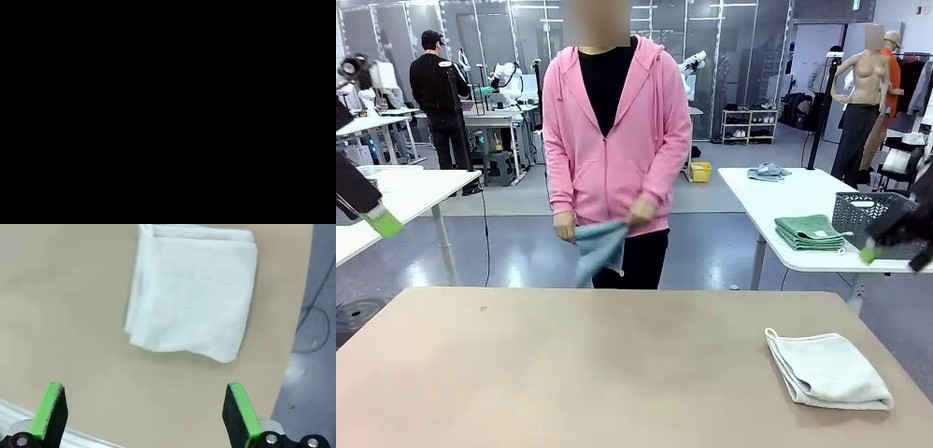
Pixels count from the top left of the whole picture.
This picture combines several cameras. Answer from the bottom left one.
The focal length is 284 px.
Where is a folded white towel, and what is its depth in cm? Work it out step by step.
Pixel: (192, 297)
Edges: (178, 350), (199, 226)
Apparent size = √((199 − 178)² + (350 − 226)²) = 126 px
True size ≈ 18.3 cm
Distance from the camera = focal length × true size ÷ apparent size = 284 × 18.3 ÷ 126 = 41.2 cm
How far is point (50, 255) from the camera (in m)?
0.470
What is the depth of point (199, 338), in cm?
37.9
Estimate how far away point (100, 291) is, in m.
0.452
